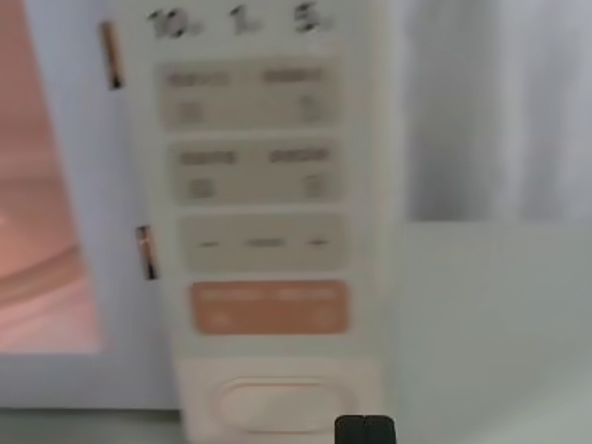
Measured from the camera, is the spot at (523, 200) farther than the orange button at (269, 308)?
Yes

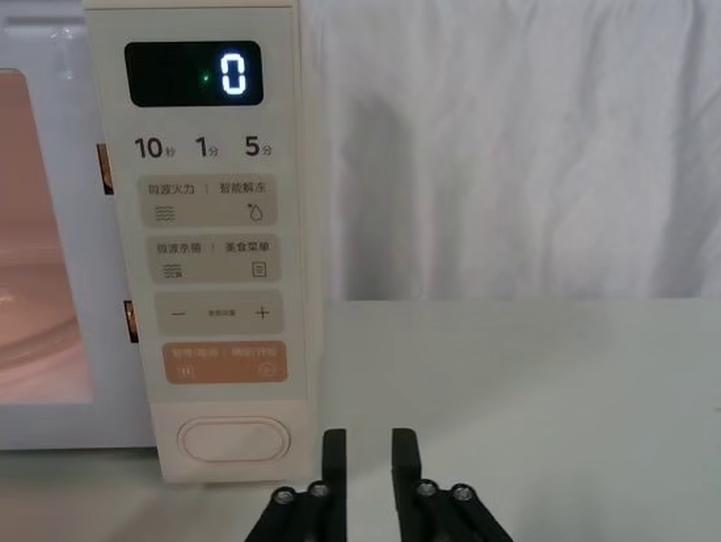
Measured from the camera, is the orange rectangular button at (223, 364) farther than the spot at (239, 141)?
Yes

